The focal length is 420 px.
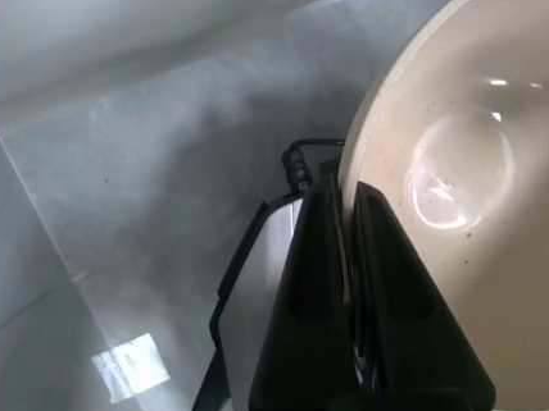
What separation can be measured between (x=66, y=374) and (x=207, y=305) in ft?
0.720

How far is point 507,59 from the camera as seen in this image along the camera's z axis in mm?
141

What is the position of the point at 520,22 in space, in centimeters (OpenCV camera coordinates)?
(7.7, -5.8, 12.5)

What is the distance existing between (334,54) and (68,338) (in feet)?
1.860

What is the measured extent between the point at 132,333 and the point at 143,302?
0.207 ft

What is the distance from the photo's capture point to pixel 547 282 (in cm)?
15.0

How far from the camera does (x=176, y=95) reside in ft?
2.039

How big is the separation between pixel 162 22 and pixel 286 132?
0.319 meters

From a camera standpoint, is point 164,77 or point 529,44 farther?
point 164,77

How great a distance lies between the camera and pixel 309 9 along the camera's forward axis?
23.62 inches

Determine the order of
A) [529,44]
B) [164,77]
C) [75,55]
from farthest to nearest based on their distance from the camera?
[164,77] > [75,55] > [529,44]

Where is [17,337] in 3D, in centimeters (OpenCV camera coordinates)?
(-31.0, 16.0, 52.6)

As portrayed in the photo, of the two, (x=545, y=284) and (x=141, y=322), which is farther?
(x=141, y=322)

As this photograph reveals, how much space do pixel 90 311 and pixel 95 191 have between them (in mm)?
202

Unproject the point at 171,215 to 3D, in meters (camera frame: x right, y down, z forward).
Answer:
(-0.160, 0.016, 0.666)

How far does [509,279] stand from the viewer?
157mm

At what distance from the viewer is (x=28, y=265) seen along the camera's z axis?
0.595 metres

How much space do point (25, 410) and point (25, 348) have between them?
73 mm

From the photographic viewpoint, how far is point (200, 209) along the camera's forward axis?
666mm

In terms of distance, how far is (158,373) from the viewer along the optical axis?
0.735m

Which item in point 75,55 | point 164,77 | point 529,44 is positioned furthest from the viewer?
point 164,77

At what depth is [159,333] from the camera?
71.9 cm
